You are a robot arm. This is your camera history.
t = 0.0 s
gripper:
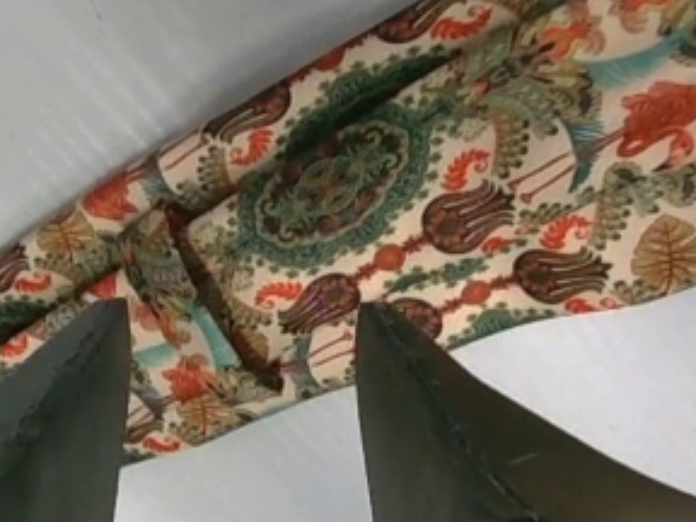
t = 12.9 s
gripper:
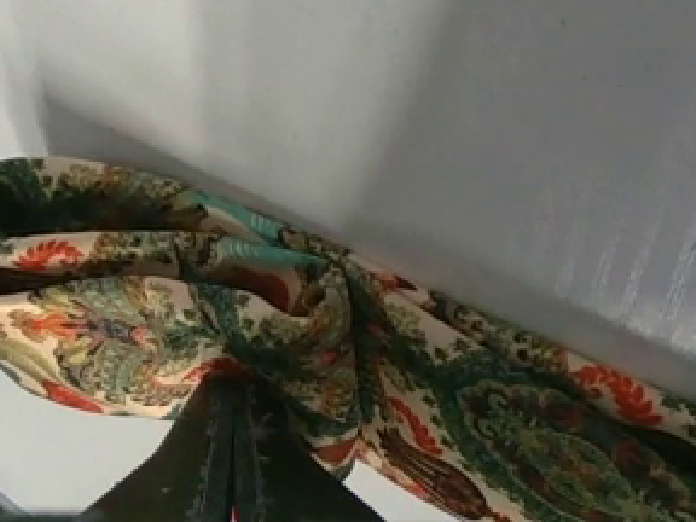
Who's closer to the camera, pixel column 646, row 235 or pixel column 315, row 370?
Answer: Pixel column 646, row 235
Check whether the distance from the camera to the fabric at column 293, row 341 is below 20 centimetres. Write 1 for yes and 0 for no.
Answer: 1
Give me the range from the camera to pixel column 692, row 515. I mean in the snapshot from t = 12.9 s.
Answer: 11.6 centimetres
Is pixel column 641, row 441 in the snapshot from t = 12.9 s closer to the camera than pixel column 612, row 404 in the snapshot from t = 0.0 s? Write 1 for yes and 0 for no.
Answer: 1
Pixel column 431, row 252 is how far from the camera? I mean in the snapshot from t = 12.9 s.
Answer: 13.3 centimetres
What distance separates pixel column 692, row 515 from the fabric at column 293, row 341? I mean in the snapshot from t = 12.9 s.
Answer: 5.3 centimetres
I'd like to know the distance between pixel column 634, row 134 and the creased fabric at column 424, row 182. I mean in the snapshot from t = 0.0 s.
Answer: 3.9 centimetres
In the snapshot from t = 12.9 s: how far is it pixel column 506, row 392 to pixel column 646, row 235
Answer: 2.8 centimetres
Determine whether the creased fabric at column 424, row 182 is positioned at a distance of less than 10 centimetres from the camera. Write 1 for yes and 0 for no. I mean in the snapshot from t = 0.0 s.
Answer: 0
